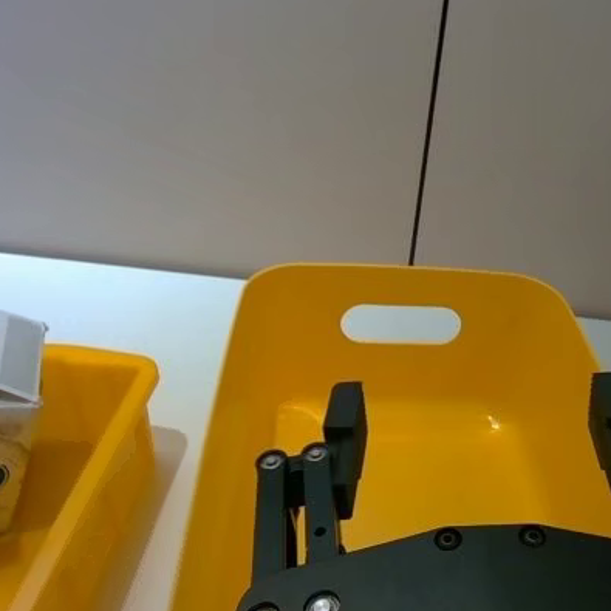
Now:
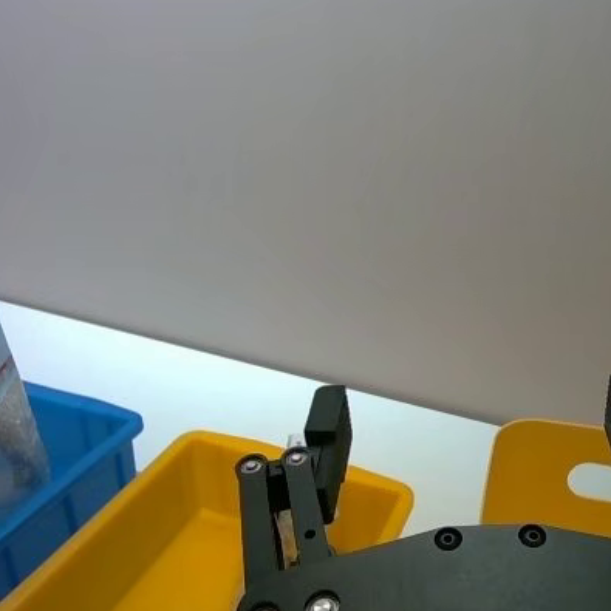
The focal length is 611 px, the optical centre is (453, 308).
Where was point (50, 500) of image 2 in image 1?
out of view
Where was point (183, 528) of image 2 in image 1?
out of view
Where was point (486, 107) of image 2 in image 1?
out of view
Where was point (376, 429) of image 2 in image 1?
[128, 301]
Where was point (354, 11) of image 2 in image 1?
out of view
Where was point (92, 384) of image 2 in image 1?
out of view
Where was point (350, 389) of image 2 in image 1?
[95, 259]
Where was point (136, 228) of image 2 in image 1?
out of view
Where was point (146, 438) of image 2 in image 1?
out of view
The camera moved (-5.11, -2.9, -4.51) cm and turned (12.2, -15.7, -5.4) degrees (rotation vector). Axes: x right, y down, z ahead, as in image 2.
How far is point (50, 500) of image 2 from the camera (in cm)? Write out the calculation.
Same point in image 1: out of view, so can't triangulate
Depth ≈ 37.4 cm
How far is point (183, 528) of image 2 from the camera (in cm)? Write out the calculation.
Same point in image 1: out of view, so can't triangulate
Depth ≈ 44.4 cm
